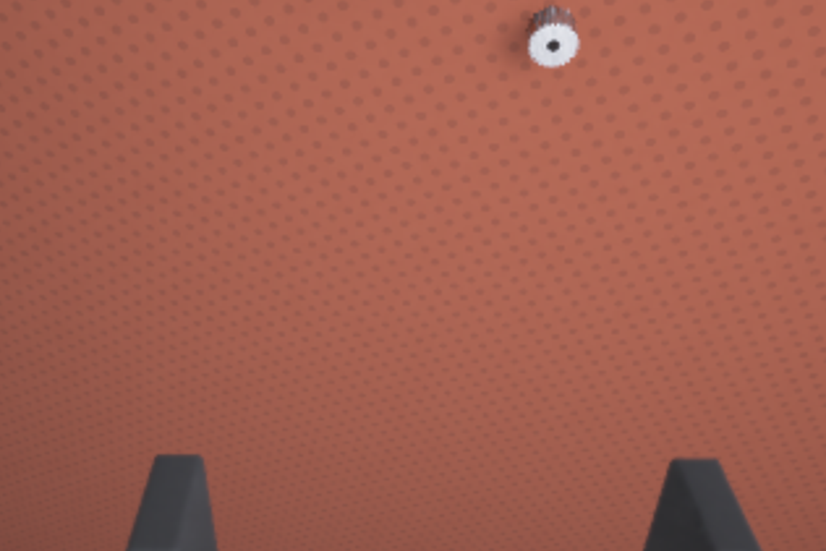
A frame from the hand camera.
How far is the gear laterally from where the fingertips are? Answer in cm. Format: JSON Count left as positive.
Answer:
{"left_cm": -7.9}
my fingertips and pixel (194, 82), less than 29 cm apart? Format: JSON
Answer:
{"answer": false}
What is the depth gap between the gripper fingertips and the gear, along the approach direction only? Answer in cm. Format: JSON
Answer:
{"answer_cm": 29.6}
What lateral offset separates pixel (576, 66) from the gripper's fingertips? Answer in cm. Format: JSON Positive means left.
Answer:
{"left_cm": -9.9}
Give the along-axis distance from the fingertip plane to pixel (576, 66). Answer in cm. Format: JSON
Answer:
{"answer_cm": 31.8}
